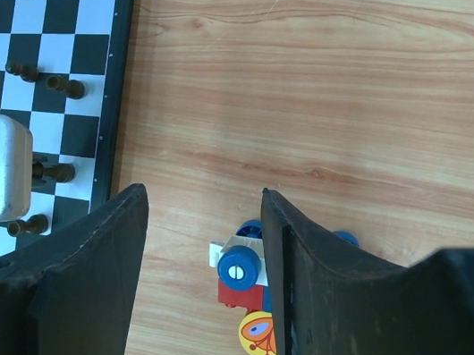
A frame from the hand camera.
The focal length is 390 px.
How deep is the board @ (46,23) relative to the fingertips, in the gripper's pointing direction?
226 millimeters
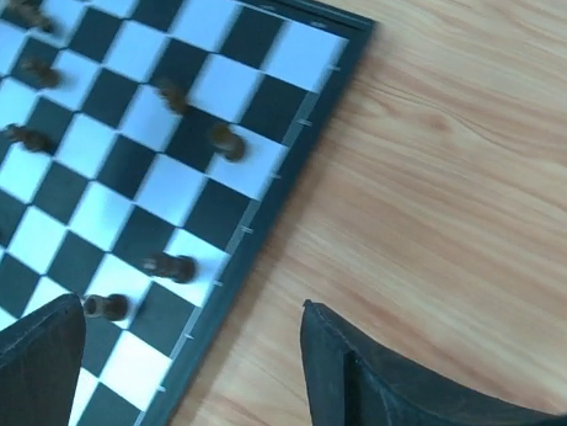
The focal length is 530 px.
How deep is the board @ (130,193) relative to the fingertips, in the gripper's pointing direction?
160 millimeters
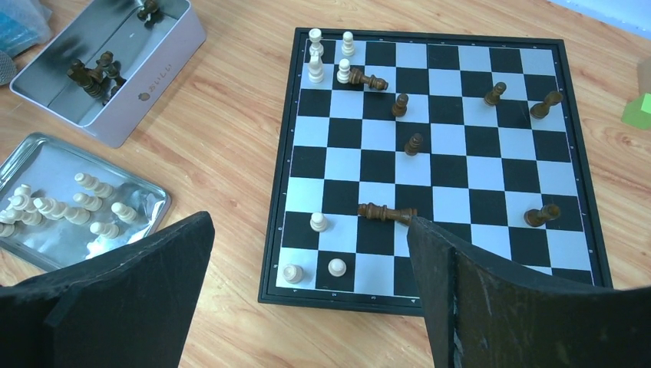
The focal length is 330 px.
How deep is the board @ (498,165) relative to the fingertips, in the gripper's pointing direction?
146 millimeters
